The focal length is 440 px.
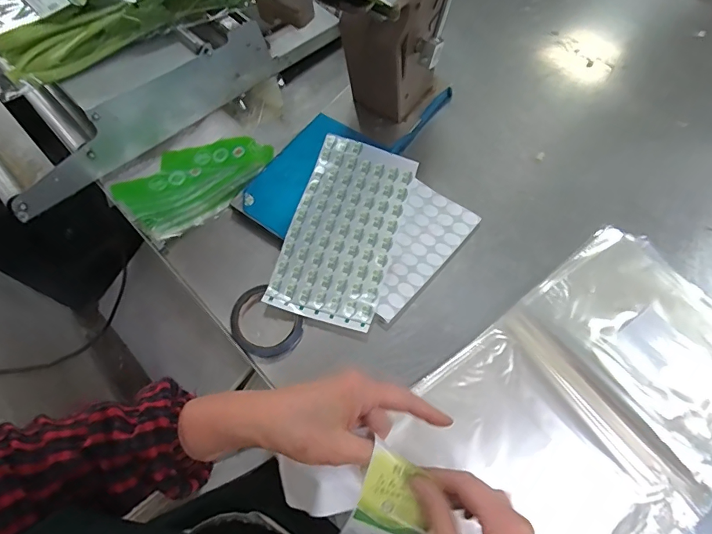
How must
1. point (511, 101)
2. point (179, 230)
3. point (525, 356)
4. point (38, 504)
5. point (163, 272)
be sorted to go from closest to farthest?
point (38, 504) < point (525, 356) < point (179, 230) < point (511, 101) < point (163, 272)

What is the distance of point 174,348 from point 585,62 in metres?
1.122

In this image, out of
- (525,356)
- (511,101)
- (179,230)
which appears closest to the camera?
(525,356)

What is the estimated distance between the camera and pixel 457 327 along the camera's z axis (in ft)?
1.853

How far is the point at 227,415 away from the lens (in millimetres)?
327

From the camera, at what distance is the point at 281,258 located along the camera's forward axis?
0.581 metres

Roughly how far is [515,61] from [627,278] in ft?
1.379

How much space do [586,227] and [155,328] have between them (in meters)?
1.027

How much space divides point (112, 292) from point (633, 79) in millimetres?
1242

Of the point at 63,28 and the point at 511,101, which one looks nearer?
the point at 63,28

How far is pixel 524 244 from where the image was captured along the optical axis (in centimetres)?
62.3

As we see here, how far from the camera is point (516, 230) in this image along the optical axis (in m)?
0.636

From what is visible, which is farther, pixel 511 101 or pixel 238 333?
pixel 511 101

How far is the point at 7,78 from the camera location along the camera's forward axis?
51.5cm

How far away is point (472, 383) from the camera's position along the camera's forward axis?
513 millimetres

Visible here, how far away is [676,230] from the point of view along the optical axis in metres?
0.617

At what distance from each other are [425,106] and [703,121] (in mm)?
429

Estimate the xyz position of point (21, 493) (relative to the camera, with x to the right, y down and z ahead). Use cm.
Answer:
(-21.6, 14.7, 28.7)

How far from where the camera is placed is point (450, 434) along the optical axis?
0.495 meters

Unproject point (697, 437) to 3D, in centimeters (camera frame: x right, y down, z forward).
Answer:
(35.4, 17.7, 46.2)

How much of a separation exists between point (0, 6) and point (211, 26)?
247 millimetres

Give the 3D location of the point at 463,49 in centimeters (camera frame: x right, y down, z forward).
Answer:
(18.0, -36.6, 74.8)

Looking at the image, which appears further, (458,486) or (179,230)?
(179,230)
